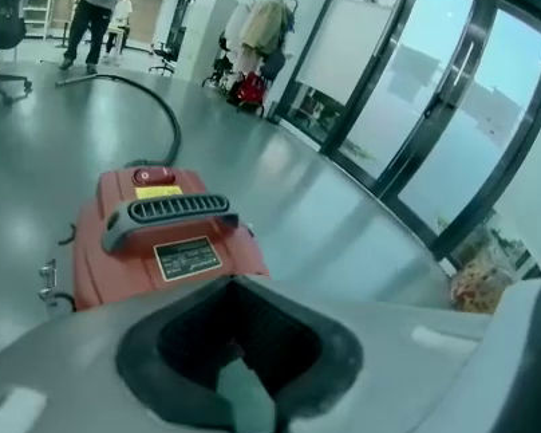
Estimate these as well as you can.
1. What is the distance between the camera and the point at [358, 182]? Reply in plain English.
The distance between the lens and the point at [358, 182] is 2.093 m.
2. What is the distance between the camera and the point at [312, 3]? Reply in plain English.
The distance between the lens and the point at [312, 3] is 1.575 m.
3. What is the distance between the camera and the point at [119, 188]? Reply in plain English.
The distance between the lens and the point at [119, 188] is 0.198 m.
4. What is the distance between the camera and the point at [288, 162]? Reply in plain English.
The distance between the lens and the point at [288, 162] is 1.634 m.
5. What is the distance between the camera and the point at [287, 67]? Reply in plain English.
The distance between the lens and the point at [287, 67] is 2.082 m.
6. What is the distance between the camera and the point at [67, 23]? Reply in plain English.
The distance between the lens and the point at [67, 23] is 1.964 m.
